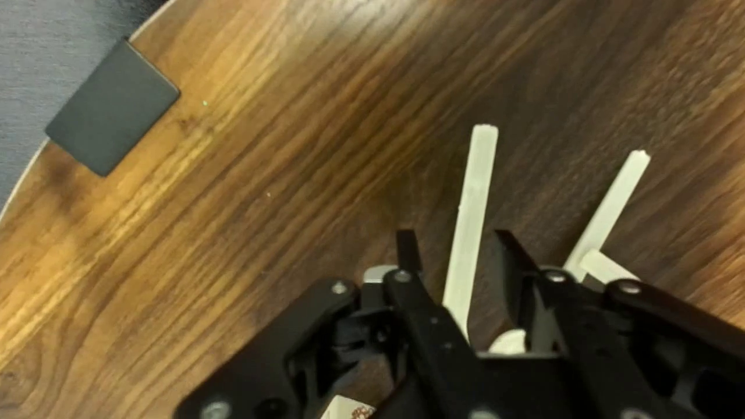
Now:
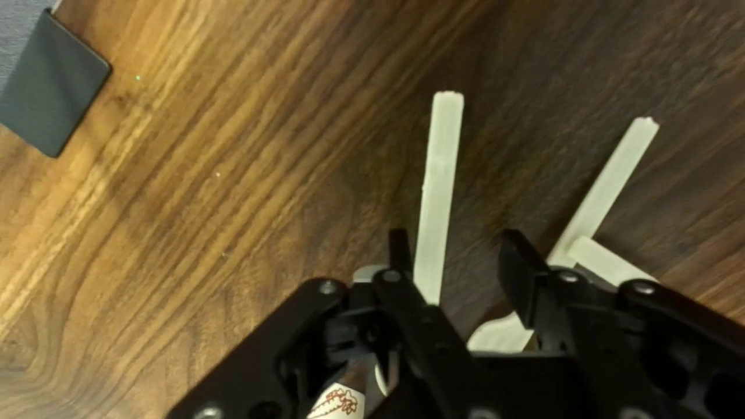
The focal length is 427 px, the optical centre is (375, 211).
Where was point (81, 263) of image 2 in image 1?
[110, 284]
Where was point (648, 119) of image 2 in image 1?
[642, 151]
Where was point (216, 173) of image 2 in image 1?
[267, 193]
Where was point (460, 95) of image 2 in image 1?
[495, 128]
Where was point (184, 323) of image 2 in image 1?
[209, 345]
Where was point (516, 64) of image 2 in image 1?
[541, 104]
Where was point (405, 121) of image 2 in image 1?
[447, 149]
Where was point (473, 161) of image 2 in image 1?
[501, 185]
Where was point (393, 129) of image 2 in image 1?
[435, 156]
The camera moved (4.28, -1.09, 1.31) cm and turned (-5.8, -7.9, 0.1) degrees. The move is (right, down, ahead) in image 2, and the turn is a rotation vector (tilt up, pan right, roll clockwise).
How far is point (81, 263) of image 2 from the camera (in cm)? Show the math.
Same point in image 1: (110, 284)
Lens distortion: small
Corrected for the turn = (110, 284) rotated by (5.8, 7.9, -0.1) degrees = (188, 237)
Parallax in x = 188 - 81 = 107 px
Pixels from centre = 188 - 375 = -187 px
Depth = (focal length * move right - pixels from centre * move ahead) / parallax = (427 * 4.28 - (-187) * 1.31) / 107 = (1827.56 - (-244.97)) / 107 = 2072.53 / 107 = 19.4 cm
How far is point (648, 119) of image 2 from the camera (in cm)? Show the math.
Same point in image 1: (642, 151)
Lens distortion: small
Corrected for the turn = (642, 151) rotated by (5.8, 7.9, -0.1) degrees = (739, 97)
Parallax in x = 739 - 648 = 91 px
Pixels from centre = 739 - 375 = 364 px
Depth = (focal length * move right - pixels from centre * move ahead) / parallax = (427 * 4.28 - 364 * 1.31) / 91 = (1827.56 - 476.84) / 91 = 1350.72 / 91 = 14.8 cm
